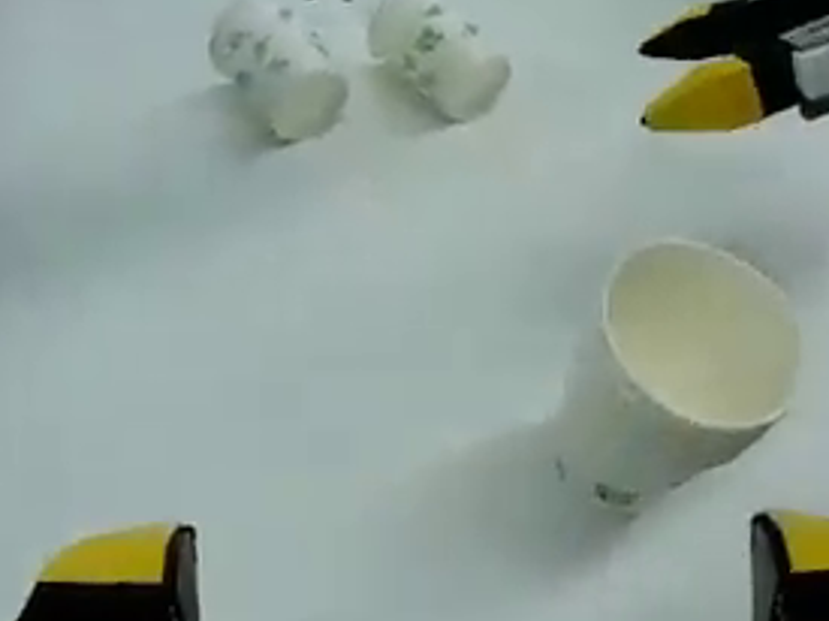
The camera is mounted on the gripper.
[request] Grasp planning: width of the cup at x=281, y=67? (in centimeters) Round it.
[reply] 6 cm.
